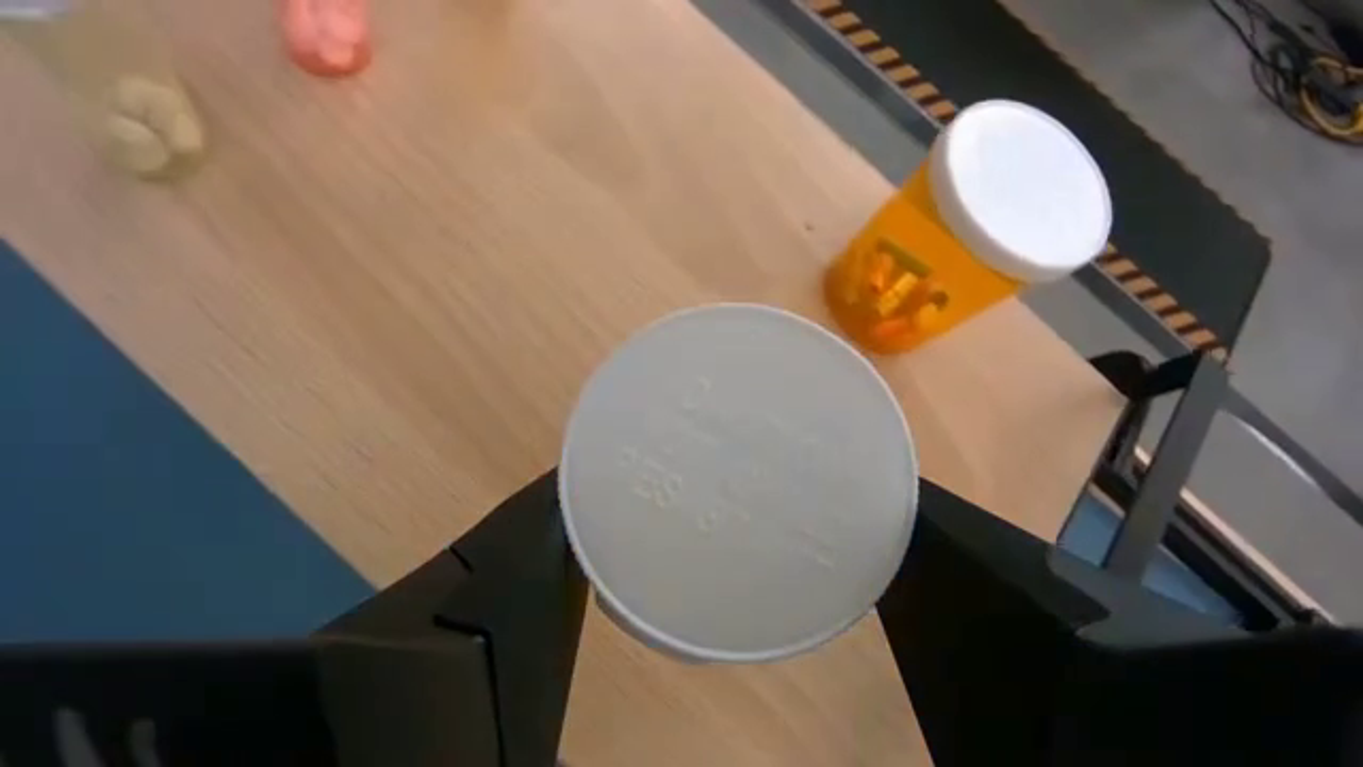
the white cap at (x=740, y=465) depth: 9 cm
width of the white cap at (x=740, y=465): 4 cm
